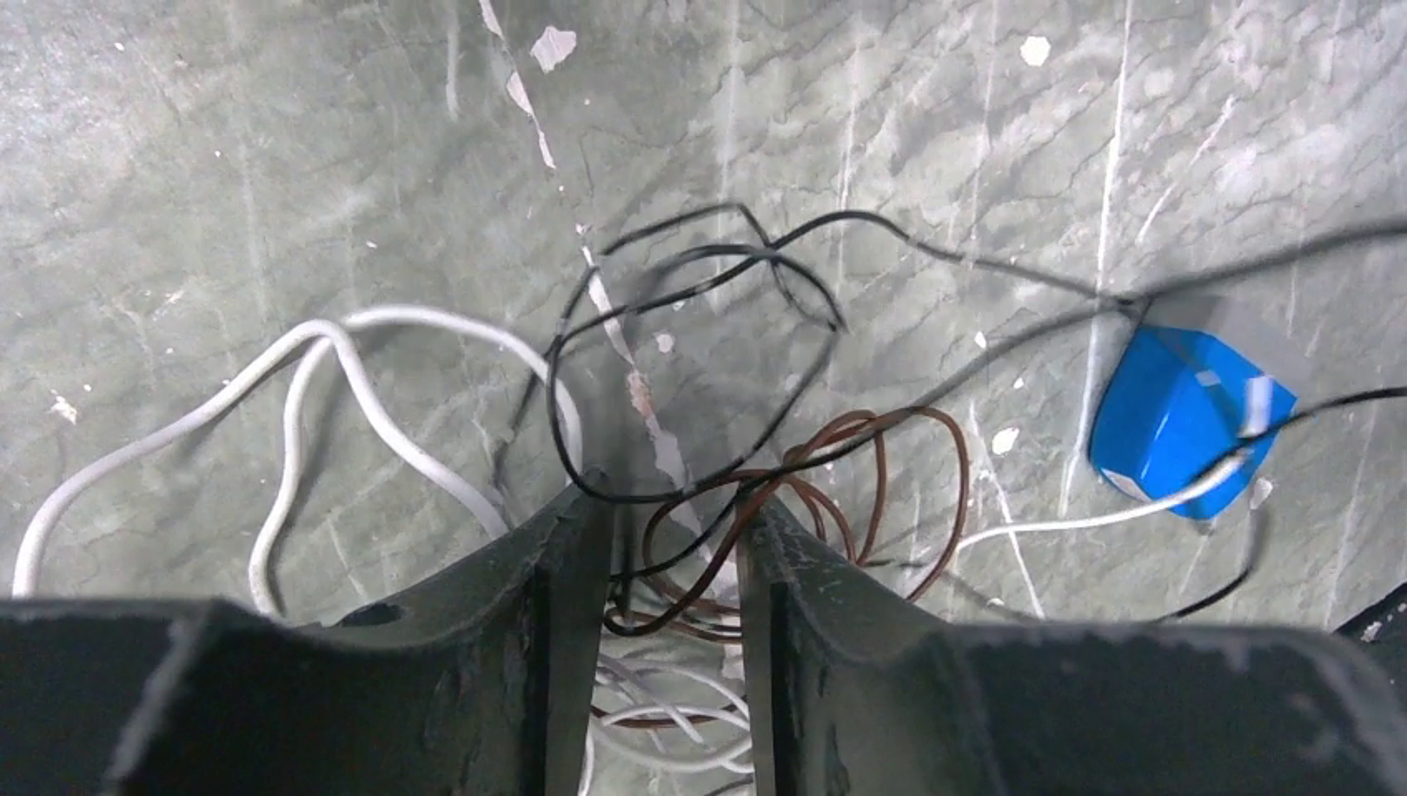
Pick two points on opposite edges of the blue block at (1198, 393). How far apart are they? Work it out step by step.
Physical span ≈ 5.4 cm
Edges: (1132, 496), (1250, 313)
Span in the image = sqrt((1250 - 1132)^2 + (496 - 313)^2) = 218 px
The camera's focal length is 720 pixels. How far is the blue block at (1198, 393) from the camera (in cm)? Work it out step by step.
Distance = focal length * physical span / span in the image = 720 * 5.4 / 218 = 17.8 cm
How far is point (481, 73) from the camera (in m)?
0.130
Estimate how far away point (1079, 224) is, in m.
0.180
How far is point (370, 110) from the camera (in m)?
0.125
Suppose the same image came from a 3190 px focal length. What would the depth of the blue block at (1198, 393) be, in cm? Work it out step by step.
Distance = focal length * physical span / span in the image = 3190 * 5.4 / 218 = 79.0 cm
